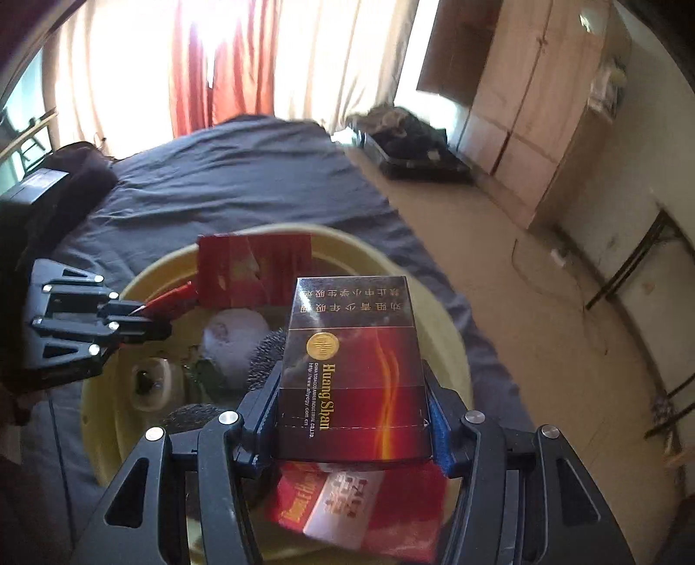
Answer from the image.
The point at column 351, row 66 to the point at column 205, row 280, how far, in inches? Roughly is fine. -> ~70 inches
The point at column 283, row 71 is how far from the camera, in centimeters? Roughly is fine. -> ~109 centimeters
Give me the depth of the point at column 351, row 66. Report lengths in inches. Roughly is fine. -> ~49 inches
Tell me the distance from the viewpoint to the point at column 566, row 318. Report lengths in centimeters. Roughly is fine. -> ~92 centimeters
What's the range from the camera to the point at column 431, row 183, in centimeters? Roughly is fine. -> ~140 centimeters
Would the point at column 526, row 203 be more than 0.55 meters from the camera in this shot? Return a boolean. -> True
